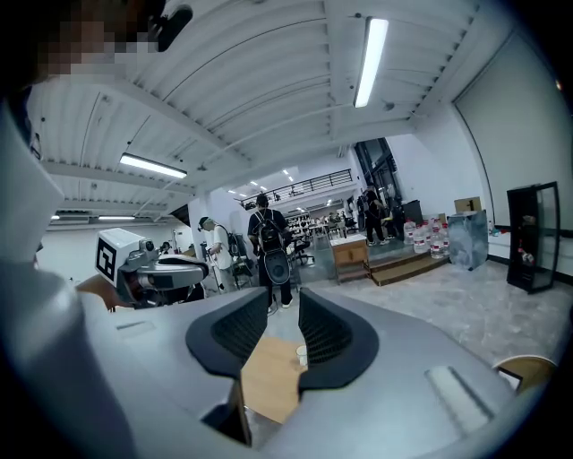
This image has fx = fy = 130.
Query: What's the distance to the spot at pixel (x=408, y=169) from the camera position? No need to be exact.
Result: 274 cm.
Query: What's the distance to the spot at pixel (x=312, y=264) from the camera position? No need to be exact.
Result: 292 cm.
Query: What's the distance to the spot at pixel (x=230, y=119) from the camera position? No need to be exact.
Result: 158 cm.
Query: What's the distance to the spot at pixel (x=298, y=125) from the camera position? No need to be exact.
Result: 209 cm.
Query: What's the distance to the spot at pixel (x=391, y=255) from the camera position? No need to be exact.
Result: 226 cm.
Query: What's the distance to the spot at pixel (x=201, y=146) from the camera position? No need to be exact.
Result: 192 cm.
